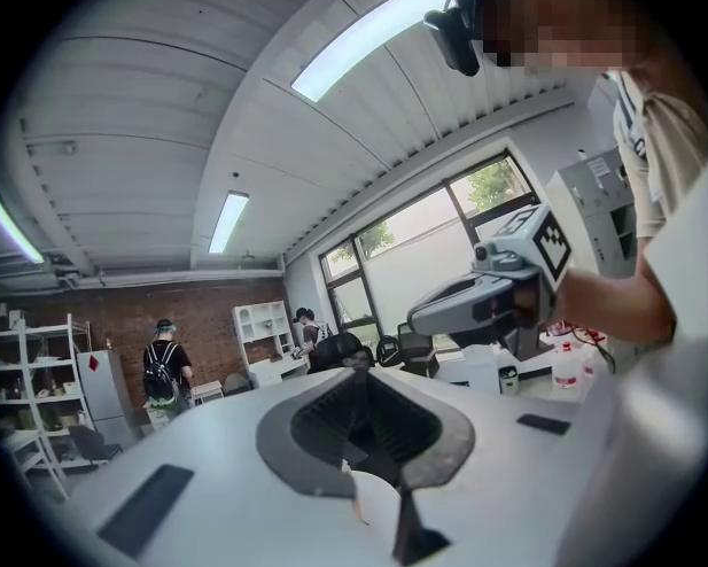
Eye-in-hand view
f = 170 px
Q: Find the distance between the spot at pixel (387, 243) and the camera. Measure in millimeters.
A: About 2675 millimeters from the camera.
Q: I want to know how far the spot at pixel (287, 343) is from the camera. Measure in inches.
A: Around 134.2 inches.
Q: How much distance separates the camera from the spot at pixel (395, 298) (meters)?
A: Approximately 2.662 meters.
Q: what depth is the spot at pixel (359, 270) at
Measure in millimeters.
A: The spot at pixel (359, 270) sits about 2981 millimeters away.
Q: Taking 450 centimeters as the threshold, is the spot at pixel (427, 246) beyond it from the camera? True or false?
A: False
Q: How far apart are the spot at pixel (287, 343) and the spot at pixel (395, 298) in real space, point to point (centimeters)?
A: They're about 240.5 centimeters apart.
